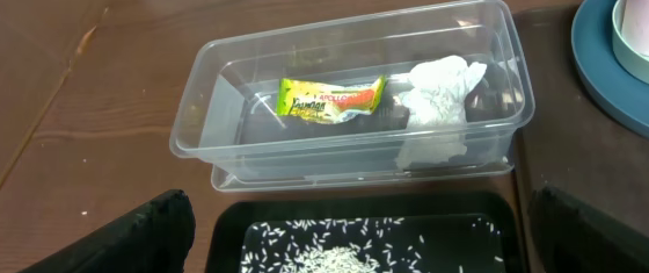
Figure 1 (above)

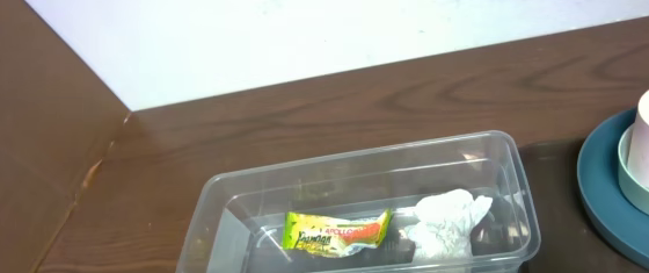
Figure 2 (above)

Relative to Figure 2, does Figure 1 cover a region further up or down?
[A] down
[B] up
[A] down
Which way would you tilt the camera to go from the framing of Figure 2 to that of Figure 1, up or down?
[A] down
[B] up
[A] down
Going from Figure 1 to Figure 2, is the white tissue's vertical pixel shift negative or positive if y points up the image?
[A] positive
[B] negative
[B] negative
